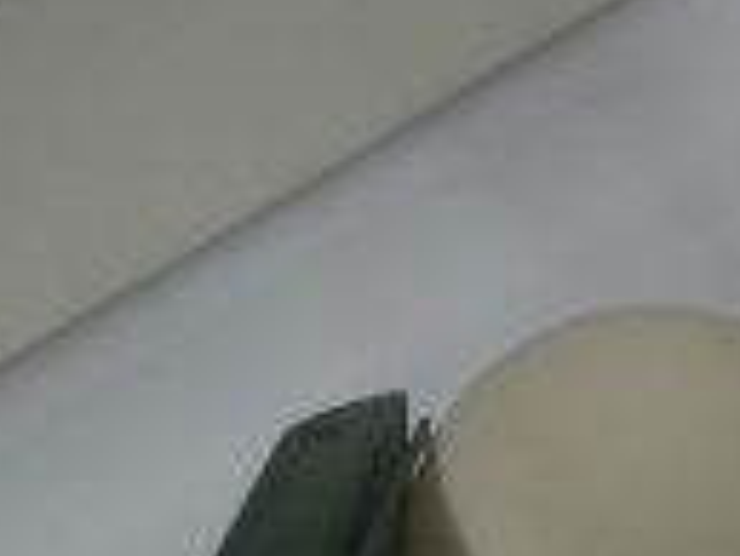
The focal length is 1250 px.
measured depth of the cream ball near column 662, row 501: 9 centimetres.
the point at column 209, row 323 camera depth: 28 centimetres.
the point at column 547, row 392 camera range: 9 centimetres.
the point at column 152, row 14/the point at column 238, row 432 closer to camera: The point at column 152, row 14.
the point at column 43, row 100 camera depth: 22 centimetres.
